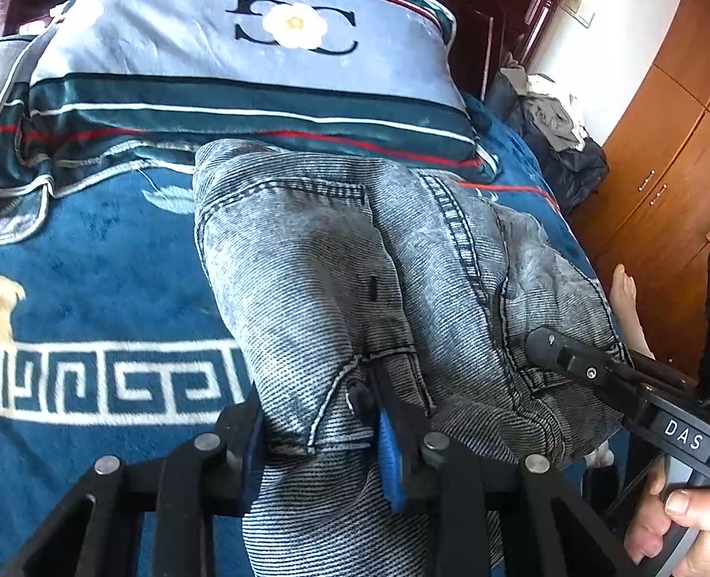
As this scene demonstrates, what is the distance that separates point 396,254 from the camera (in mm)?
150

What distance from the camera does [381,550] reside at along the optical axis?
0.233 feet

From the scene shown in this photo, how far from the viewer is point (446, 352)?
5.09 inches

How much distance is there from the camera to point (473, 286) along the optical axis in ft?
0.46

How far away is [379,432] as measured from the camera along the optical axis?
9.1cm

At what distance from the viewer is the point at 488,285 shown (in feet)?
0.48

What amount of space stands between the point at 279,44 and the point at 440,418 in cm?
44.7

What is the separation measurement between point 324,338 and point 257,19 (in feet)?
1.49

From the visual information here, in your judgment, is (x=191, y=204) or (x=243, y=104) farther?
(x=243, y=104)

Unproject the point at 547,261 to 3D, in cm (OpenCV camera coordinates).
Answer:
(10.9, -1.5, 16.9)

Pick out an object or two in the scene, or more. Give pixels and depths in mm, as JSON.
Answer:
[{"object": "pillow", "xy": [236, 72], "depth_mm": 335}, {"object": "jeans", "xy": [325, 267], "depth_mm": 116}, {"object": "blue blanket", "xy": [47, 267], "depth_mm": 205}]

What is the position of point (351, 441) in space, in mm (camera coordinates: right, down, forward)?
(0, 42, 87)

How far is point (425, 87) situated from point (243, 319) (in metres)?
0.45

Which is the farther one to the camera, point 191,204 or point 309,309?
point 191,204

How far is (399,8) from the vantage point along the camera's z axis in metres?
0.41

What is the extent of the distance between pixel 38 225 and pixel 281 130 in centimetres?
29.4

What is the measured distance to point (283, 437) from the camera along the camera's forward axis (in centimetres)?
8.5

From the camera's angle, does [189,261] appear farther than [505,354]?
Yes
